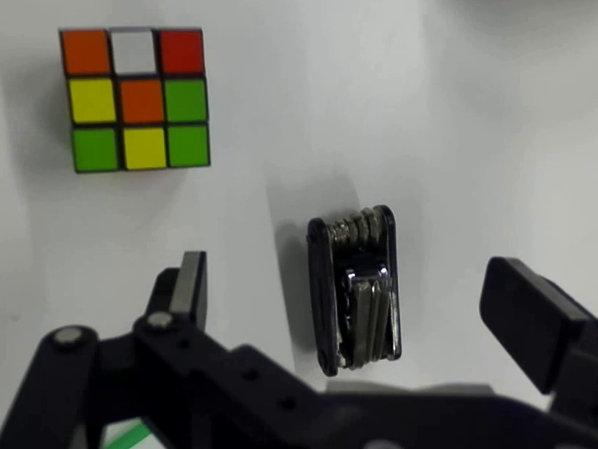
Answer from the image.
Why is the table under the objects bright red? The table isn't red; it is white.
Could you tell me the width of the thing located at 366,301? About 0.044 meters.
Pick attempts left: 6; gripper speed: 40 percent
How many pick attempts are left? There are 6 pick attempts left.
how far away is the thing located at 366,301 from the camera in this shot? About 0.248 meters.
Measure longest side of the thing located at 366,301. About 0.083 meters.
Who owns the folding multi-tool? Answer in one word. Unknown
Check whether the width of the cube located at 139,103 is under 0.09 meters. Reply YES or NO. YES.
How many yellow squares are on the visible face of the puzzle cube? Two yellow squares
